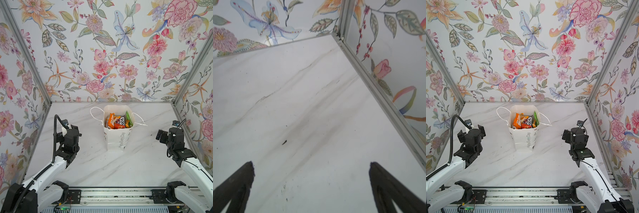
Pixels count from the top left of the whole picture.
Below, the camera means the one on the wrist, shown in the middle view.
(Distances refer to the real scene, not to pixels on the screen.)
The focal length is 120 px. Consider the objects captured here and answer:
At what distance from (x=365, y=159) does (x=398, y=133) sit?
0.099m

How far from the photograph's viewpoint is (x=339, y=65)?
39.1 centimetres

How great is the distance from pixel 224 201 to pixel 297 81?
0.315 metres

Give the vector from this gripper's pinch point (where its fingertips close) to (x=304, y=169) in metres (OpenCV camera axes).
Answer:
(-0.023, 0.071, 0.146)

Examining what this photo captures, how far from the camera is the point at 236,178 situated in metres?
0.074

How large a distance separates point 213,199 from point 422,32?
38.5 cm

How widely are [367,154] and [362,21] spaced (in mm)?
402

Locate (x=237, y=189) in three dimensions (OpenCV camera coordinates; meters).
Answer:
(-0.053, 0.050, 0.075)

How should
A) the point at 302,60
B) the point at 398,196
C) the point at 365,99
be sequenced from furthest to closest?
the point at 302,60
the point at 365,99
the point at 398,196

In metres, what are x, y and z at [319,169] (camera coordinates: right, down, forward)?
(-0.001, 0.116, 0.243)

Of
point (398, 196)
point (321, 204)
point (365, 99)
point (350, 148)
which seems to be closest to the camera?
point (398, 196)

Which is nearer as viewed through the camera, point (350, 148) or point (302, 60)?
point (350, 148)

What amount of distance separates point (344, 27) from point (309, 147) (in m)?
0.471

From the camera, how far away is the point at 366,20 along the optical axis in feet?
1.290

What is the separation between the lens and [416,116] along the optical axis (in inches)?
12.78

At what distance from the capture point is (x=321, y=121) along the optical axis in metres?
0.292

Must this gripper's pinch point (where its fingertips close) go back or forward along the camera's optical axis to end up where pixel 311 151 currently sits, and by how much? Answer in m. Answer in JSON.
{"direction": "forward", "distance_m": 0.163}

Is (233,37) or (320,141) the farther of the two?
(233,37)

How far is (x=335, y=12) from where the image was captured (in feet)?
1.525

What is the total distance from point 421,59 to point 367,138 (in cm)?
20.2

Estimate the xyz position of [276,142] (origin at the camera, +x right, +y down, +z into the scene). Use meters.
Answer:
(-0.098, 0.075, 0.264)

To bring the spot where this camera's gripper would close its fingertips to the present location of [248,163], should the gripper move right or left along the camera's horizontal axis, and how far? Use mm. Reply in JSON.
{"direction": "left", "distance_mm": 46}

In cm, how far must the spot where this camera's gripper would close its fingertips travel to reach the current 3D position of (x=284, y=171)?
17.2

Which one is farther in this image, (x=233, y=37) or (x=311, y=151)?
(x=233, y=37)

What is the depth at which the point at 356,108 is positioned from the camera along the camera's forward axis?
0.314 m

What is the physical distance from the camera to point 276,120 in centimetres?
29.0

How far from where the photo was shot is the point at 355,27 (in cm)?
45.8
